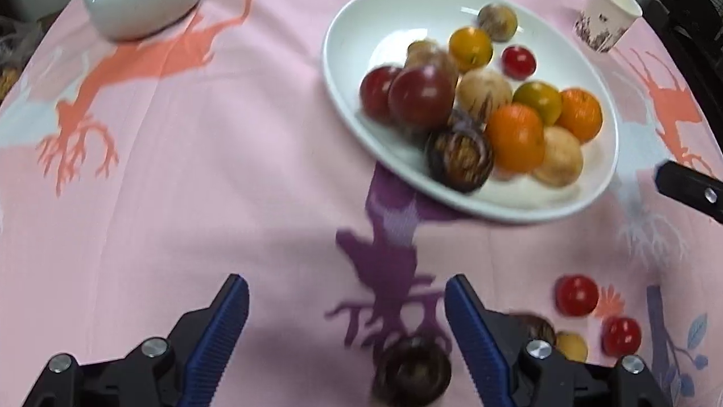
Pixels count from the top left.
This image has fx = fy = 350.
From the camera's view, is it untrue that the paper cup is not to the right of the dark round fruit at pixel (422, 94)?
(A) yes
(B) no
A
If the image were flipped so that up becomes down, which side of the dark round fruit at pixel (422, 94) would the paper cup be on, left or right?
(A) right
(B) left
A
Would a line sliding down from the top of the photo reach the dark round fruit at pixel (422, 94) before the paper cup?
(A) yes
(B) no
B
